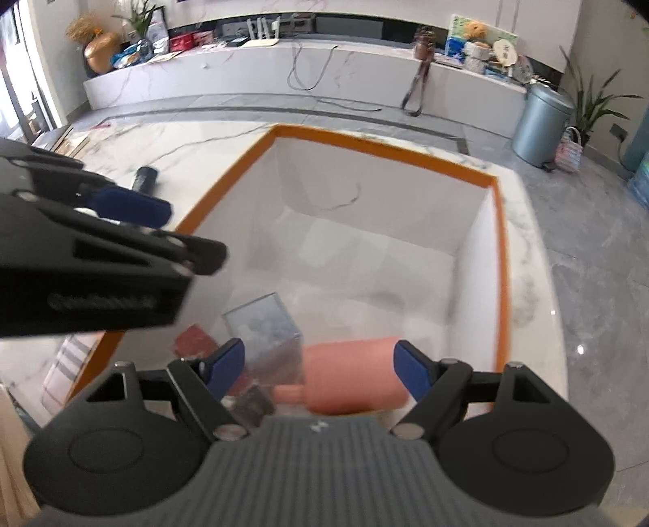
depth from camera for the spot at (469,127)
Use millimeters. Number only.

1343

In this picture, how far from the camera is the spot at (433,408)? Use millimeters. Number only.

71

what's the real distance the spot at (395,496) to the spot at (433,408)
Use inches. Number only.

1.4

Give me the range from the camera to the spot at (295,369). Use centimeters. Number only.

20.1

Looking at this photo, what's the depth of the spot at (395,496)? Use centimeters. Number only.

4.1

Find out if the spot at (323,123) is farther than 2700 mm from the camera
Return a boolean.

false

